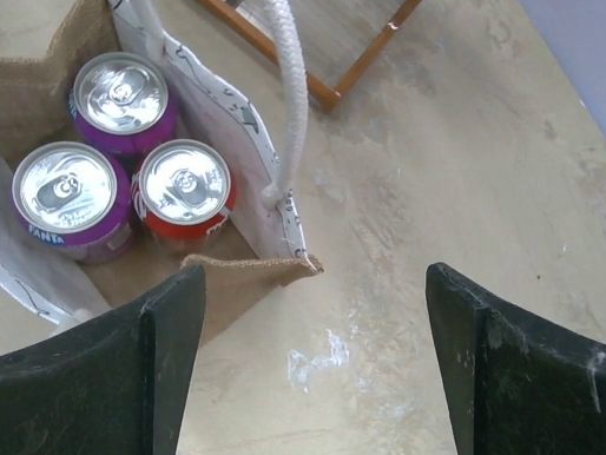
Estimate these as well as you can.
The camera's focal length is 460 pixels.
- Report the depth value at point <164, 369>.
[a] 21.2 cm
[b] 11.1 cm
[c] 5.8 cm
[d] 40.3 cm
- b
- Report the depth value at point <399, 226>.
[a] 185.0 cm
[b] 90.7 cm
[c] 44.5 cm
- c
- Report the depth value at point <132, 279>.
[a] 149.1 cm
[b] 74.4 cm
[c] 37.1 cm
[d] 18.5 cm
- c
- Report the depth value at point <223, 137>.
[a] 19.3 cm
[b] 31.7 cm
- b
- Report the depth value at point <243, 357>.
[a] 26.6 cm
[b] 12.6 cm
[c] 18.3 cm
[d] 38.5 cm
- d
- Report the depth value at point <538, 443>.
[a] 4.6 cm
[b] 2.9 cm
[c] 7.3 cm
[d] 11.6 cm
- c
